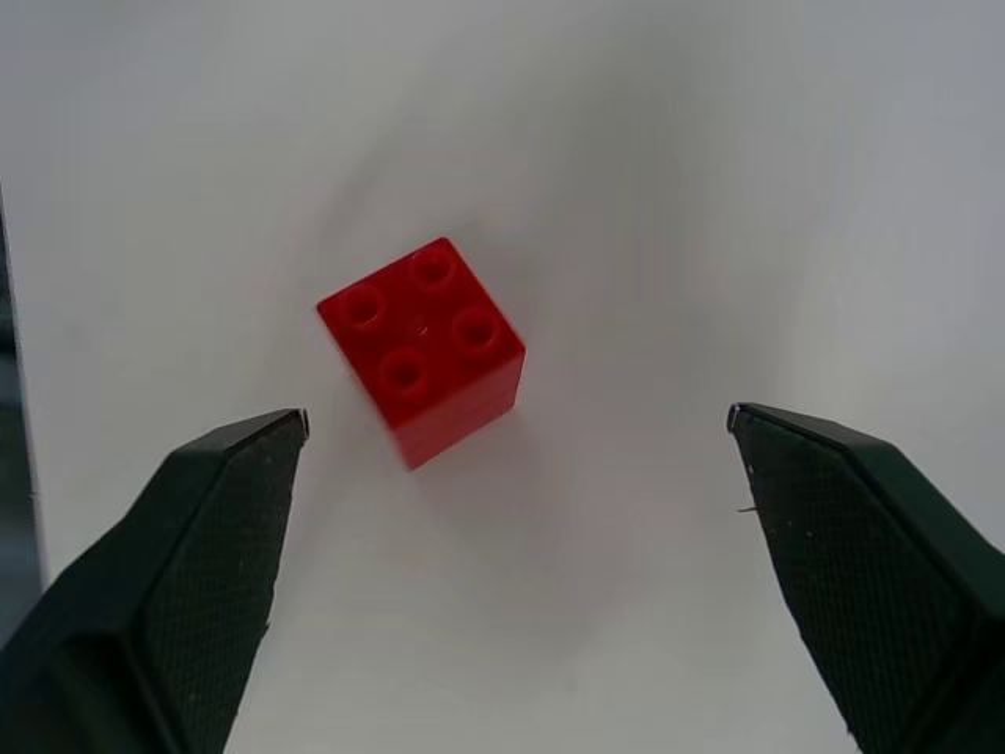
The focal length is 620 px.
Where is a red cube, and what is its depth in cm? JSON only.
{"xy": [434, 354], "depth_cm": 11.9}
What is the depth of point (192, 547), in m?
0.063
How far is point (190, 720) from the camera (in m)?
0.062
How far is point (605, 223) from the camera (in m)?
0.173
